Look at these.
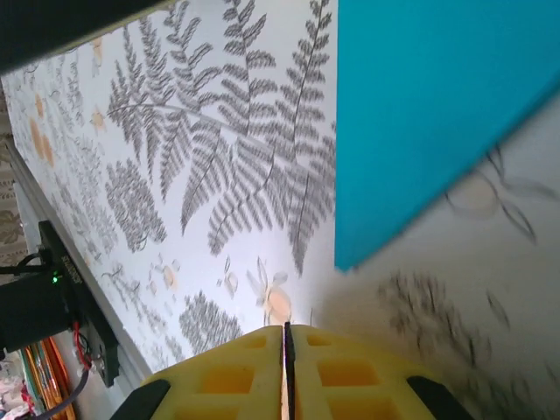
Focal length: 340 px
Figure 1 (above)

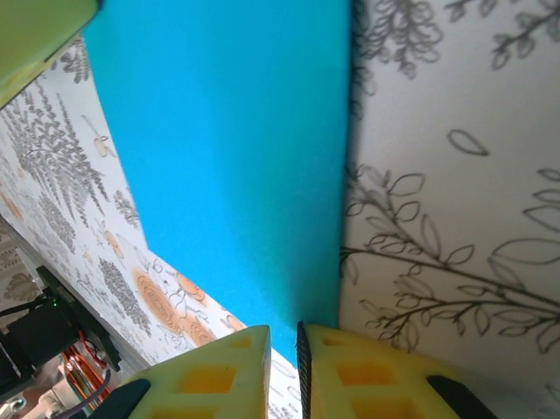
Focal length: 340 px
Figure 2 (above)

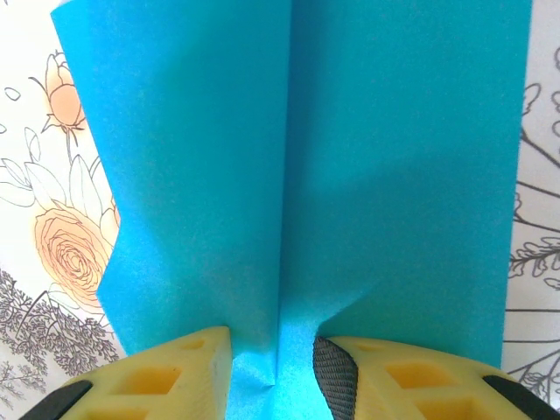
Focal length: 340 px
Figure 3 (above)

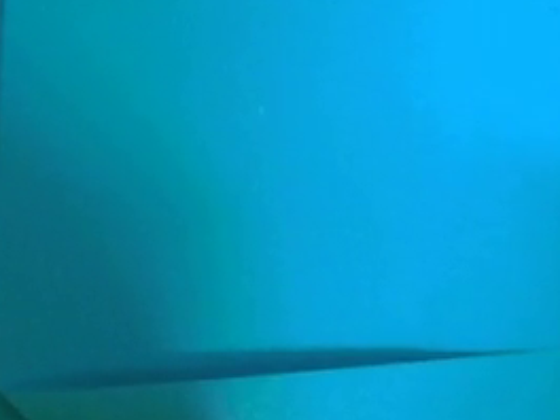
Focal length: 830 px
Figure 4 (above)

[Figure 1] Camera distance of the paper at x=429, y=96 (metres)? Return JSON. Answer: {"result_m": 0.061}
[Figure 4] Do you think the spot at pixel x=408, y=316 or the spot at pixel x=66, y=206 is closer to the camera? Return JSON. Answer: {"result": "spot at pixel x=66, y=206"}
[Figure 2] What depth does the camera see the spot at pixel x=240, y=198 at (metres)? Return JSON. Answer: {"result_m": 0.086}
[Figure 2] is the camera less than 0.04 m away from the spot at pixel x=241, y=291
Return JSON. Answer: {"result": false}
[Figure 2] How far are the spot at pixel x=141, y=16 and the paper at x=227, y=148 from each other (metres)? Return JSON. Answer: {"result_m": 0.037}
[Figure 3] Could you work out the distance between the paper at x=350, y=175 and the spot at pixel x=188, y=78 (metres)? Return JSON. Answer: {"result_m": 0.036}
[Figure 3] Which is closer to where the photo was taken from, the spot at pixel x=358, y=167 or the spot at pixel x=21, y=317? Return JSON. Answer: {"result": "spot at pixel x=358, y=167"}
